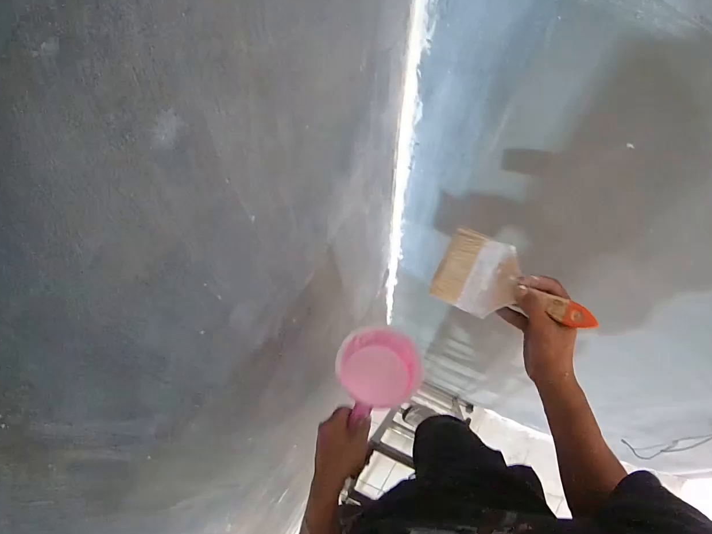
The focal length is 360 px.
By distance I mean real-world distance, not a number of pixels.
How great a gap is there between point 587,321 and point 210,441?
1.787 ft

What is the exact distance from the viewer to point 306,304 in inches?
24.60

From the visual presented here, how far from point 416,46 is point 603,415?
146.6 centimetres

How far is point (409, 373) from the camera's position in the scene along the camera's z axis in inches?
23.93

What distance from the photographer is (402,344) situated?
1.988 ft

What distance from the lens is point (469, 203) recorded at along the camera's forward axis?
2.211 ft

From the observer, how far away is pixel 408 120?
1.958 ft

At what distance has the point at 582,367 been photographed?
0.90m

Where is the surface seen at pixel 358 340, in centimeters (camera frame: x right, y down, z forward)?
(0.2, 12.4, 59.5)

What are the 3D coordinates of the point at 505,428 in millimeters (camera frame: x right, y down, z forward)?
(939, 1086, 2015)

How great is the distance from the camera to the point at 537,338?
361 millimetres

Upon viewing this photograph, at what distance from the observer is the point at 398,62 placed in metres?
0.47

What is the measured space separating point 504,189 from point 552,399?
1.270 feet

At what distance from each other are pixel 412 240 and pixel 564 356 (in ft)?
2.00

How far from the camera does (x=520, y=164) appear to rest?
531mm

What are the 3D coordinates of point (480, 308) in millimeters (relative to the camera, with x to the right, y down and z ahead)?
(153, 52, 420)

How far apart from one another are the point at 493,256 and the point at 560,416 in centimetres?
22.0
